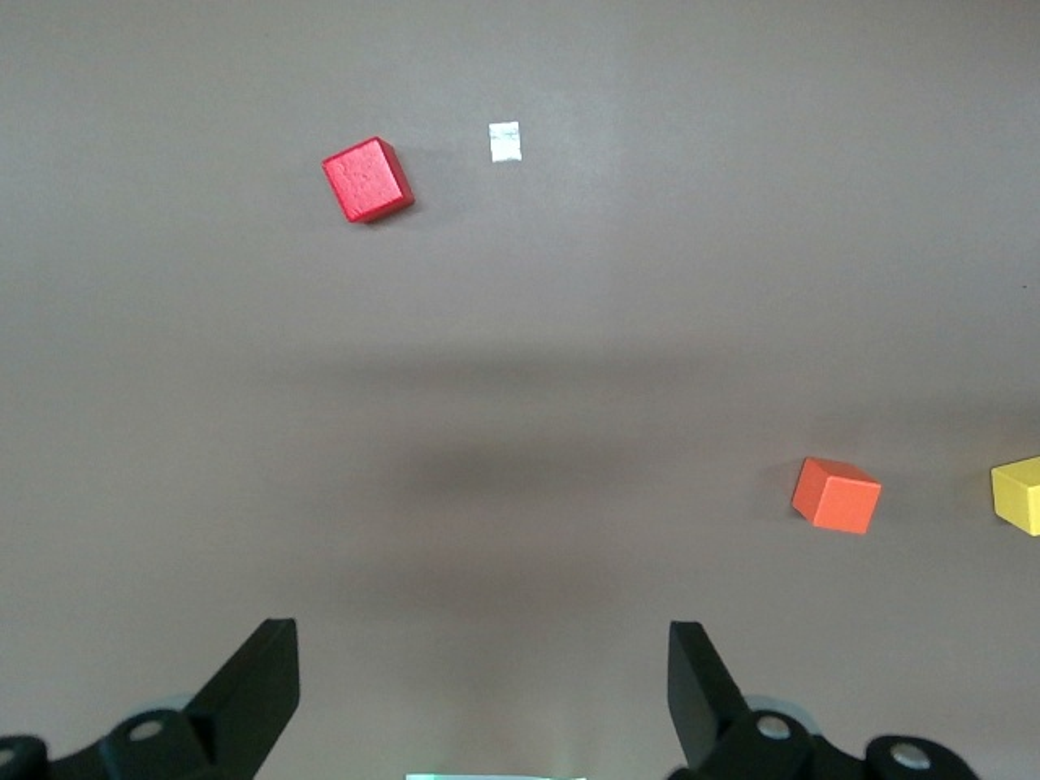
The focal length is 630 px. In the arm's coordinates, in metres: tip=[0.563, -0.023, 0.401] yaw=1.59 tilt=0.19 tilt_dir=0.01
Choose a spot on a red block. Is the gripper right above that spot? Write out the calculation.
Red block: at (366, 174)
Going straight down, the gripper lands at: (513, 341)
Error right in the image: about -0.108 m
Error up in the image: about 0.139 m
Image right, in the arm's axes = (cos(yaw), sin(yaw)) = (cos(1.59), sin(1.59)) = (-0.019, 1.000)
Image up, in the arm's axes = (-sin(yaw), cos(yaw)) = (-1.000, -0.019)
Move = error right * image right + error up * image up = -0.108 * (-0.019, 1.000) + 0.139 * (-1.000, -0.019) = (-0.137, -0.111) m
Goal = tip + move = (0.563, -0.023) + (-0.137, -0.111) = (0.426, -0.134) m
Length of the move = sqrt((-0.137)^2 + (-0.111)^2) = 0.176 m
Lined up (within 0.02 m)? 0.176 >= 0.02, so no
